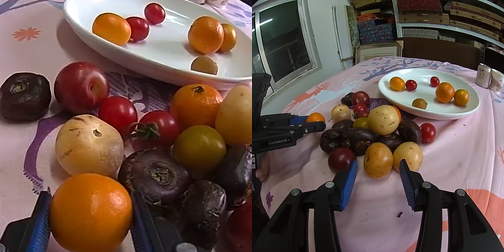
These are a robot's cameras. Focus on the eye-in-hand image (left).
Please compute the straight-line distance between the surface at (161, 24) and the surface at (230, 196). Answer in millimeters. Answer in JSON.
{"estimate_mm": 289}

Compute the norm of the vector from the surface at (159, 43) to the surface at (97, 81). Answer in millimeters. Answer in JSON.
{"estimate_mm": 150}

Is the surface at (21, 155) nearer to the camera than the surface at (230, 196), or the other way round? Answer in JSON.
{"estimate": "surface at (230, 196)"}

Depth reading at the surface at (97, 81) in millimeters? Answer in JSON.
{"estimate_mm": 193}

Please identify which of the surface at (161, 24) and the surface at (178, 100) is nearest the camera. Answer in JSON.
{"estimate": "surface at (178, 100)"}

